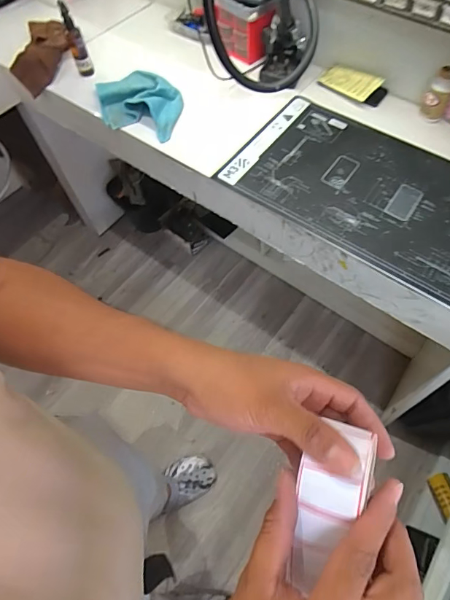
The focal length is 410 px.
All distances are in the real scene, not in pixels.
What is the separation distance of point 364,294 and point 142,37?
85.7cm

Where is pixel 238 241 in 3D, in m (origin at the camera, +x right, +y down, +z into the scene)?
(0.058, -0.234, 1.580)

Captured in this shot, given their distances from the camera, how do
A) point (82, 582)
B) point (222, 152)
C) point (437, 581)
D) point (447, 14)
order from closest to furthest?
1. point (82, 582)
2. point (447, 14)
3. point (437, 581)
4. point (222, 152)

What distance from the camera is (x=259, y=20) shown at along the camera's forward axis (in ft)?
2.855

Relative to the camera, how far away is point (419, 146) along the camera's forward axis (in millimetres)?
849

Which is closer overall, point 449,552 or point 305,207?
point 305,207

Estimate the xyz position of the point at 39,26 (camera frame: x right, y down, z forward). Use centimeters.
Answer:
(-44.6, -66.2, 96.6)

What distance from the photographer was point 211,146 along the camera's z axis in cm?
123.7

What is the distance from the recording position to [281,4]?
2.581 ft

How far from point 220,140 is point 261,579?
114.2 centimetres

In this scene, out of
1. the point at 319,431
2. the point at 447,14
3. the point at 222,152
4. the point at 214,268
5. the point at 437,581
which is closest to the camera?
the point at 319,431

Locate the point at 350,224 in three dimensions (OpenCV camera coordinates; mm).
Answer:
(243, -147, 764)

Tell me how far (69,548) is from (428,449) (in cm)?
124.9

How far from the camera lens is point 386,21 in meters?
0.754

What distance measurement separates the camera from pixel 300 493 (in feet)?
0.912

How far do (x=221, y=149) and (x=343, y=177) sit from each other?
542 millimetres

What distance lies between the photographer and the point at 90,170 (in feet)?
4.891

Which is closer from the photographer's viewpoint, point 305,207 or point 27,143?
point 305,207

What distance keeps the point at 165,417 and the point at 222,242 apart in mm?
671

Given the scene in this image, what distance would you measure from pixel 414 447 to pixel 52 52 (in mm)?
1486

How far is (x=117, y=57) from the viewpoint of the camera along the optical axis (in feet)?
3.553

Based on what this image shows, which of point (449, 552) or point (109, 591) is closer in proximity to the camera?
point (109, 591)

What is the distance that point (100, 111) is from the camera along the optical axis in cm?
91.2
